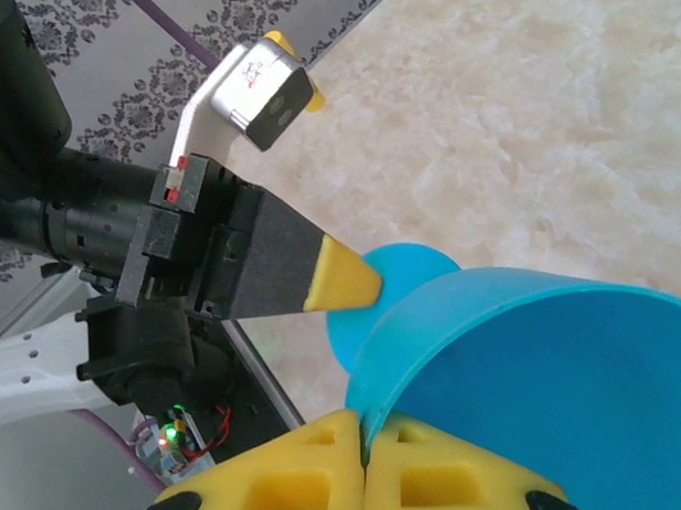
As for the spot at pixel (x=271, y=57) and the spot at pixel (x=190, y=449), the farther away is the spot at pixel (x=190, y=449).
As for the spot at pixel (x=303, y=397) and the spot at pixel (x=230, y=485), the farther away is the spot at pixel (x=303, y=397).
As for the spot at pixel (x=640, y=417) and the spot at pixel (x=591, y=180), the farther away is the spot at pixel (x=591, y=180).
From the spot at pixel (x=591, y=180) to the spot at pixel (x=640, y=417) it is 34.3 centimeters.
